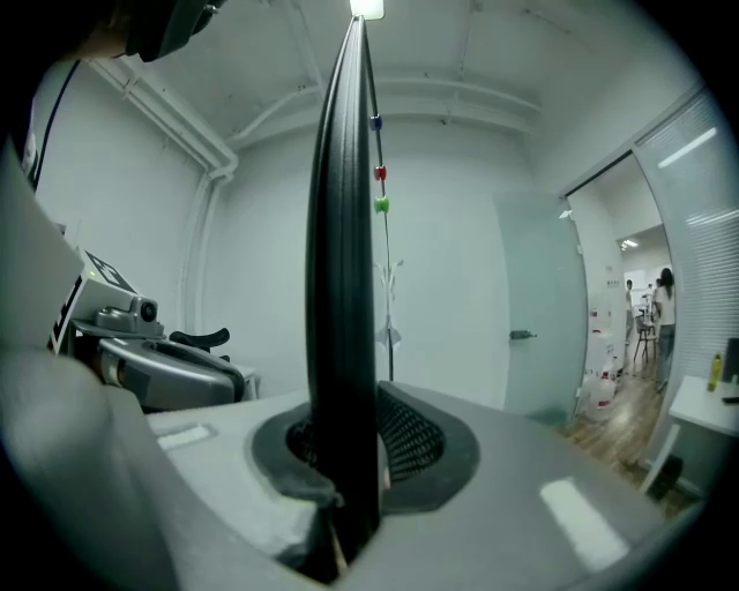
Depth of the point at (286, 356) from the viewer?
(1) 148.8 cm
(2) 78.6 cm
1
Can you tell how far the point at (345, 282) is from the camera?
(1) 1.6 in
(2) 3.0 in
2
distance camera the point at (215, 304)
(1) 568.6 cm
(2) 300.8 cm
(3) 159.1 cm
3
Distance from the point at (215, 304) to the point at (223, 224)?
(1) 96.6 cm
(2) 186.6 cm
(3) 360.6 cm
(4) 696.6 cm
1
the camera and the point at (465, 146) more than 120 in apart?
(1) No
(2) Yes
1
